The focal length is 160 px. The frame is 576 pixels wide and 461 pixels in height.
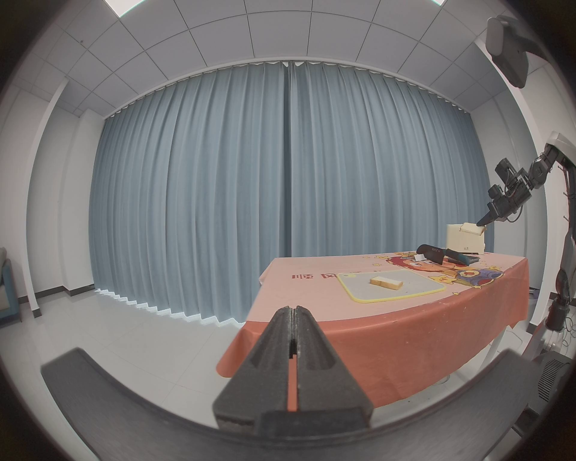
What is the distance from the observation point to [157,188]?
130.2 centimetres

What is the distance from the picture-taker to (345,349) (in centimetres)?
19.1

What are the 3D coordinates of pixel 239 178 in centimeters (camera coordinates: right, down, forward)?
(-42.1, -43.8, 129.8)

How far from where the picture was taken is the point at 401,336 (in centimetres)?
19.0

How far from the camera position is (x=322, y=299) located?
31.1 centimetres

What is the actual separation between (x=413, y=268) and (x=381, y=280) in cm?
23.9

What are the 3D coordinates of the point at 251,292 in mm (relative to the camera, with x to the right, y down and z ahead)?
(-322, 573, 1313)

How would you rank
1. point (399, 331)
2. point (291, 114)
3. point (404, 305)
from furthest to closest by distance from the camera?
point (291, 114)
point (404, 305)
point (399, 331)

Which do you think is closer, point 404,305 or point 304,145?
point 404,305

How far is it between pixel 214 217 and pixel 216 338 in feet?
3.444

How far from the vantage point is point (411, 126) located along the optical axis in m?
1.240

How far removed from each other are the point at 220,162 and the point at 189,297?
4.434ft

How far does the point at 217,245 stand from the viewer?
4.324ft

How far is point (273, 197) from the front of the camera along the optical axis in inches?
50.42

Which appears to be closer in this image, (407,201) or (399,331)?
(399,331)

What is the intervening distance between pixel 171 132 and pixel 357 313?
2122 millimetres

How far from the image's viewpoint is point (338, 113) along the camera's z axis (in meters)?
1.291

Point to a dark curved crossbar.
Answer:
(119, 396)
